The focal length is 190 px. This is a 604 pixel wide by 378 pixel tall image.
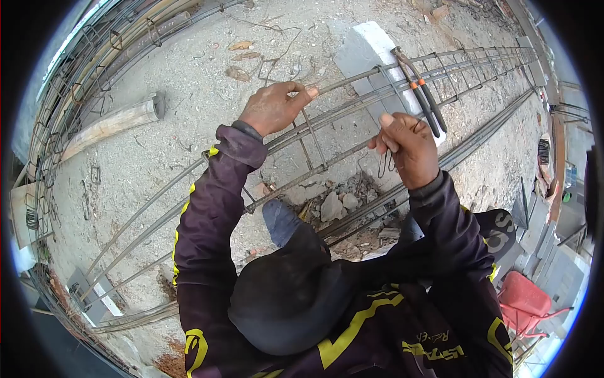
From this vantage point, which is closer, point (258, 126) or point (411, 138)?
point (411, 138)

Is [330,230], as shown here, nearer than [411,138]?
No

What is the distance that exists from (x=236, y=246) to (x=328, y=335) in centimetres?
47.1

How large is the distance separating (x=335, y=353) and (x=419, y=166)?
0.768 ft

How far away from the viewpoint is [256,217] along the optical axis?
21.95 inches

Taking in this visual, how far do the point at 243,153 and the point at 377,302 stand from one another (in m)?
0.265

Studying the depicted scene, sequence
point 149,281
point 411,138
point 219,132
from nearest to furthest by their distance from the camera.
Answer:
point 411,138 < point 219,132 < point 149,281

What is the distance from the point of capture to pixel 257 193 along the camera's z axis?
54.2 cm

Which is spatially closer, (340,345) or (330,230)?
(340,345)

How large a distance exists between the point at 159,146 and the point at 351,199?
2.118ft

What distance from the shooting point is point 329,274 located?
0.652 feet

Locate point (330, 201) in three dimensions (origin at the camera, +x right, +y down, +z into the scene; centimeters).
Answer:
(8.7, 2.5, 64.0)

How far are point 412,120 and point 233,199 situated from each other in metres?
0.266

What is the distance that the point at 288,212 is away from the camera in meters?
0.557

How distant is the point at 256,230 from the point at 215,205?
346 mm

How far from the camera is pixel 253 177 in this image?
1.770ft

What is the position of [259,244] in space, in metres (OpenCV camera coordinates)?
(-0.142, 0.159, 0.586)

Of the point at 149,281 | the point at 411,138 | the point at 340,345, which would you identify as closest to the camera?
the point at 340,345

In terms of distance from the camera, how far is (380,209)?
0.667 metres

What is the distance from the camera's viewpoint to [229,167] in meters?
0.231

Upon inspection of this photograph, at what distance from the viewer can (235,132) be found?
218mm

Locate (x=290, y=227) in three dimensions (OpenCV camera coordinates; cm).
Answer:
(-4.1, 9.6, 55.6)

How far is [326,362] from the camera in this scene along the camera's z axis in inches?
5.70
